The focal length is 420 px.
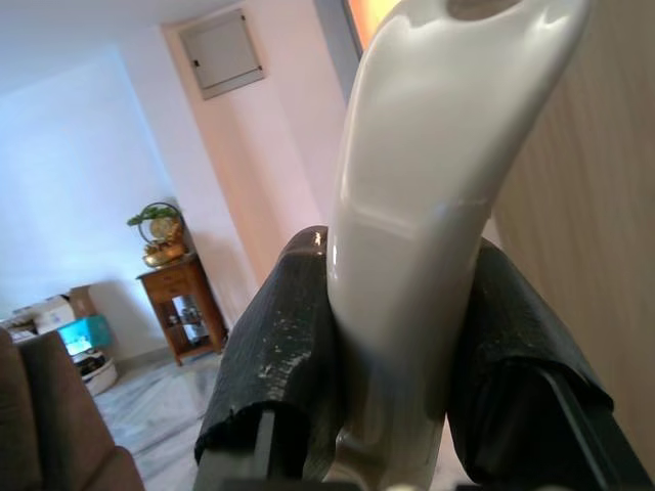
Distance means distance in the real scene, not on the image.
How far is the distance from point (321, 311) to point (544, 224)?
96.5 cm

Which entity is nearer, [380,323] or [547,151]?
[380,323]

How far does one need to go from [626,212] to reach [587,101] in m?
0.25

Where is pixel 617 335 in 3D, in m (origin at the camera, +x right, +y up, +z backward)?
(0.669, -0.223, -0.959)

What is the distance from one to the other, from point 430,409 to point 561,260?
991mm

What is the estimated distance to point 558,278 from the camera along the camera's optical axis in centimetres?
93.3

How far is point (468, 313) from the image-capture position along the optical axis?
0.198 feet

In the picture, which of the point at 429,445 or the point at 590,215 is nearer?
the point at 429,445

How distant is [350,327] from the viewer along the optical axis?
0.216 ft

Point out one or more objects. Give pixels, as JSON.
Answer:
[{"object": "dustpan handle", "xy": [429, 225]}]

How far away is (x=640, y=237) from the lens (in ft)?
2.96

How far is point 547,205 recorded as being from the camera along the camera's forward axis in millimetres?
895

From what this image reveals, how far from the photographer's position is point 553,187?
886 millimetres

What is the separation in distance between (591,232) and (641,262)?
0.13 m

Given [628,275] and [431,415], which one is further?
[628,275]

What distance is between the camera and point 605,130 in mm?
861

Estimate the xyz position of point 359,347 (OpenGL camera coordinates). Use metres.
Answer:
(0.005, -0.017, -0.066)

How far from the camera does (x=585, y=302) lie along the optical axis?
0.94 metres
